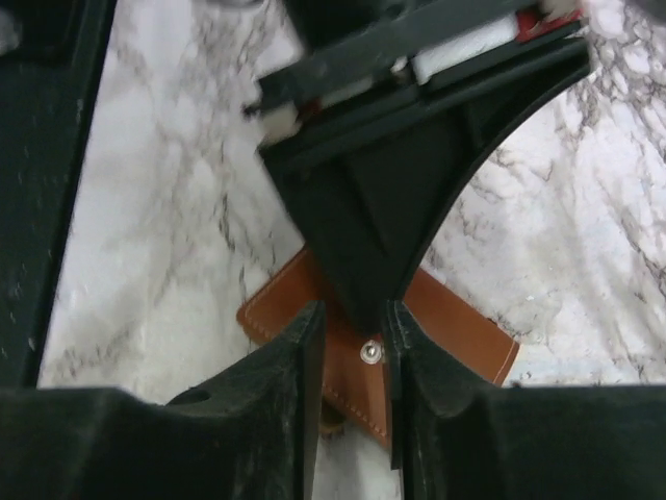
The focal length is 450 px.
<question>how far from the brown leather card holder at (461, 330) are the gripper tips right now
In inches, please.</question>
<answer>2.8</answer>
